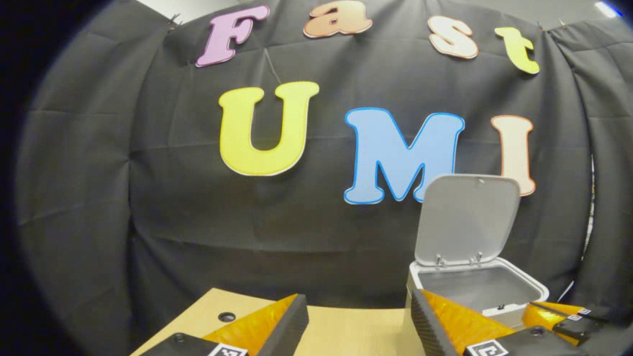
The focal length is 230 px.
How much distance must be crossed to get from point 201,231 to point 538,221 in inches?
47.47

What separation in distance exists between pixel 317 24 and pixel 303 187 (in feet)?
2.29

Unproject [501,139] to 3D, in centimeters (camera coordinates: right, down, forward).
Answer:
(58.5, -15.9, 55.6)

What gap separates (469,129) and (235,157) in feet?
2.46

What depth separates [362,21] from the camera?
0.66 metres

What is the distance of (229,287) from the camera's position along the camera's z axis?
2.391 ft

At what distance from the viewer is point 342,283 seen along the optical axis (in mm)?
662

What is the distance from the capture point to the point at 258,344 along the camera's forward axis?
7.9cm

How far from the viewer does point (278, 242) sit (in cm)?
69.9

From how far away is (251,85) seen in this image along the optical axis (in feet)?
2.40

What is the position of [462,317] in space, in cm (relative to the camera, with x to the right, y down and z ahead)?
(7.4, 8.4, 8.1)

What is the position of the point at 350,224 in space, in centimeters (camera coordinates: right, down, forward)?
(9.9, 15.7, 66.0)

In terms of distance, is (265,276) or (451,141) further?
(265,276)

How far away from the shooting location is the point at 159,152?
31.03 inches

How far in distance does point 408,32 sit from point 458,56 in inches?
8.27

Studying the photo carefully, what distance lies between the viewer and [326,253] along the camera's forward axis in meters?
0.67

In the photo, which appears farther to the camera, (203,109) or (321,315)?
(203,109)

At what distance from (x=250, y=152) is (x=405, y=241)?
57.1 centimetres

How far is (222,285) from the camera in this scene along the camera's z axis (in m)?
0.73

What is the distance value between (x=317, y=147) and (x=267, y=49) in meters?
0.49

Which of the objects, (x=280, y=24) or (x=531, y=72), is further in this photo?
(x=280, y=24)
